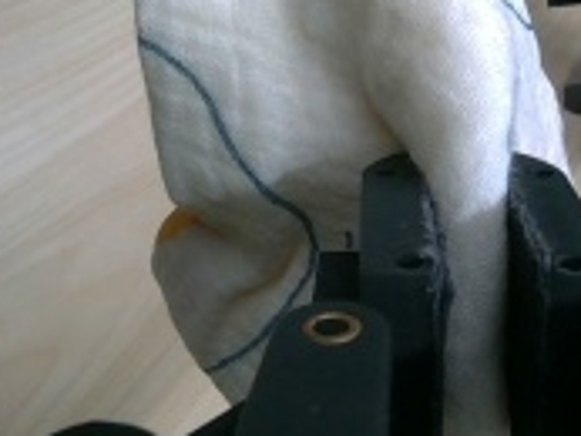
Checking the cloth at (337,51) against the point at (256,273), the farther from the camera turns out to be the point at (256,273).
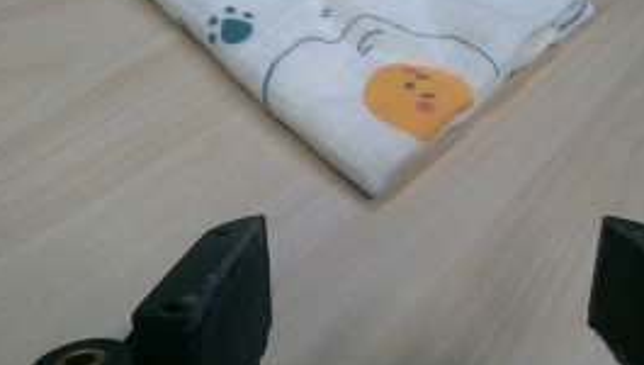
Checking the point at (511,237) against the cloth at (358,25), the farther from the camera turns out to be the cloth at (358,25).
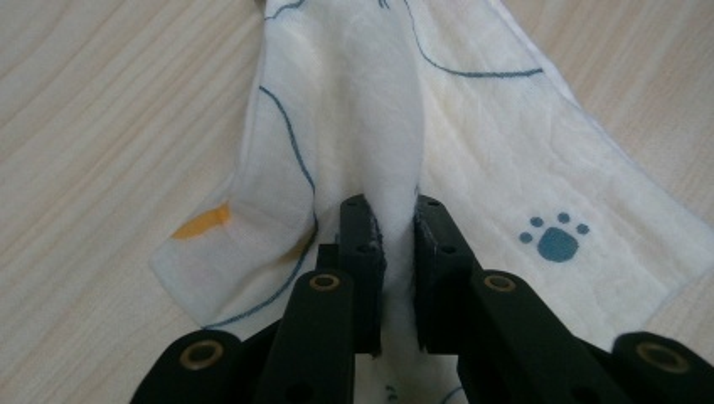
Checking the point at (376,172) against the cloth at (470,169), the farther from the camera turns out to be the cloth at (470,169).
